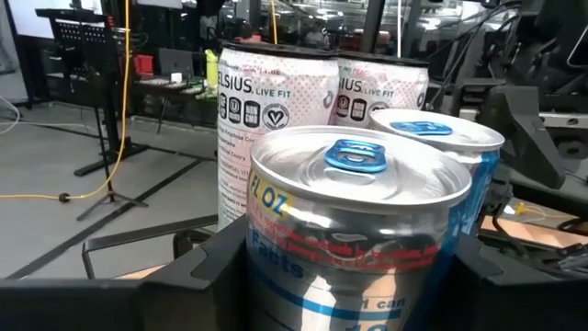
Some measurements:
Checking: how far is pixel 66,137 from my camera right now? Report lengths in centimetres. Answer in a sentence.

The camera is separated from pixel 66,137 by 288.0 centimetres.

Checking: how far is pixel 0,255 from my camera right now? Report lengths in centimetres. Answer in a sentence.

The camera is separated from pixel 0,255 by 146.5 centimetres.

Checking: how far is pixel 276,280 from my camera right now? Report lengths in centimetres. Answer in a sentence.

The camera is separated from pixel 276,280 by 6.6 centimetres.

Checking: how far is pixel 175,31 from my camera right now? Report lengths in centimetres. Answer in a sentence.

The camera is separated from pixel 175,31 by 301.3 centimetres.

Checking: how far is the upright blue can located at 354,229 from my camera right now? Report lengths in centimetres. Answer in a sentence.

The camera is separated from the upright blue can located at 354,229 by 5.7 centimetres.

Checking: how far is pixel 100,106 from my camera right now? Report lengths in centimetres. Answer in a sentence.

The camera is separated from pixel 100,106 by 223.7 centimetres.

